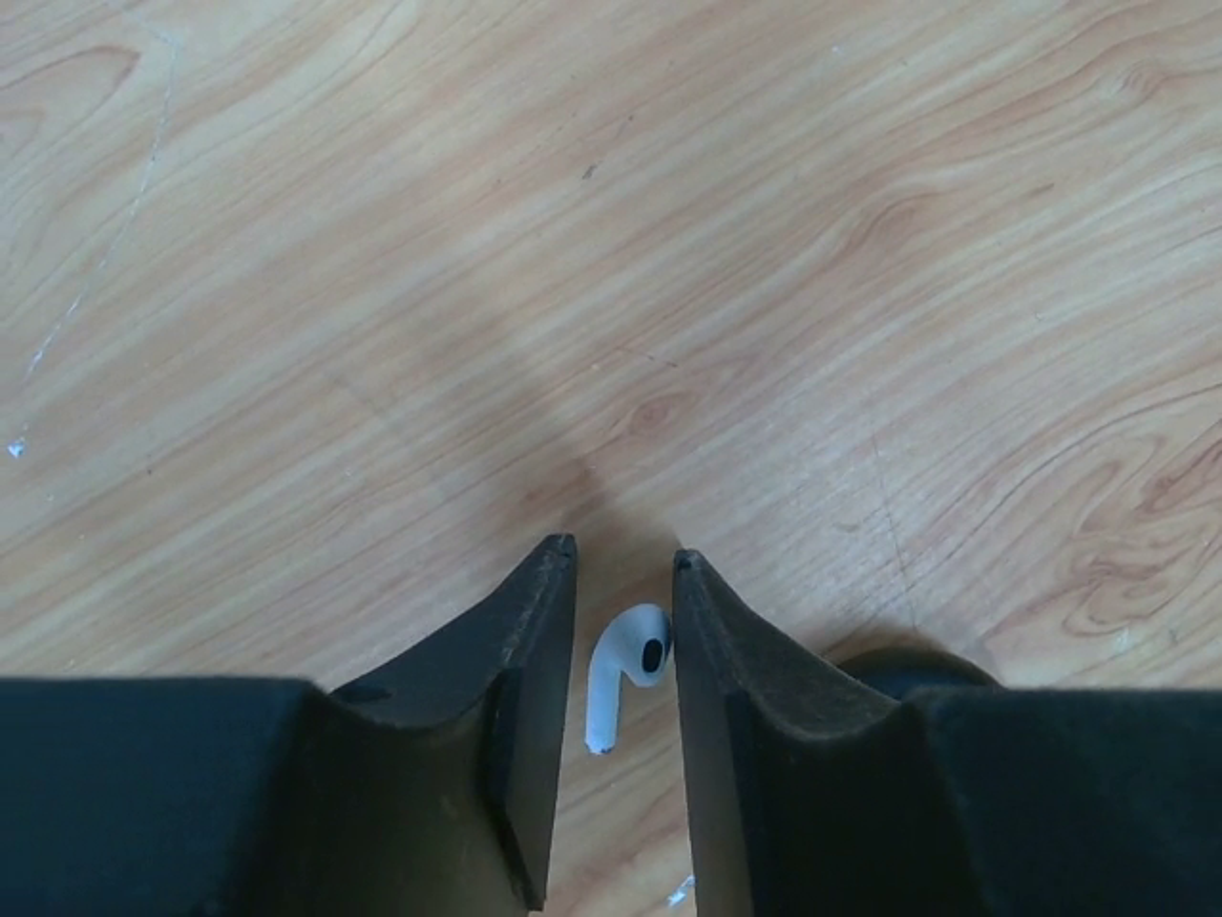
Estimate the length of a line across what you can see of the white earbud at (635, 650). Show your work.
Physical size ≈ 2.7 cm
Edge pixels: (587, 719), (663, 612)
Size in pixels = sqrt((663 - 587)^2 + (719 - 612)^2) = 131 px
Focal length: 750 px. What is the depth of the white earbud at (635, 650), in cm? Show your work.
Distance = focal length * physical size / size in pixels = 750 * 2.7 / 131 = 15.5 cm
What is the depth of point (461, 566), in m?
0.150
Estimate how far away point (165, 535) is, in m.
0.147
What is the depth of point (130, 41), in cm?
14.2
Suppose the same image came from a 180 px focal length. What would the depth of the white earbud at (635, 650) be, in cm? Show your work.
Distance = focal length * physical size / size in pixels = 180 * 2.7 / 131 = 3.7 cm
